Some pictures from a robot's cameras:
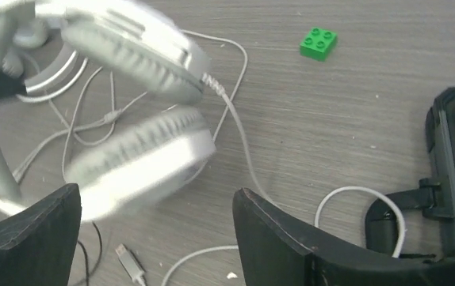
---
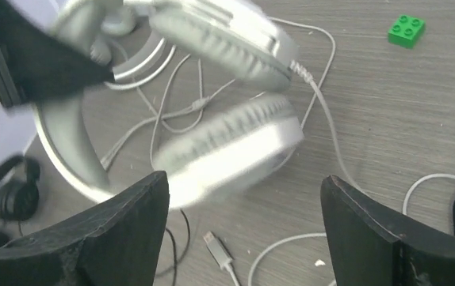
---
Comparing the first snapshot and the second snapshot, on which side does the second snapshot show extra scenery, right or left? left
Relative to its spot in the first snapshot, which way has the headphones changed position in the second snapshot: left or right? right
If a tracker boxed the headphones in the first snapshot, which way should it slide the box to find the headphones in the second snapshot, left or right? right
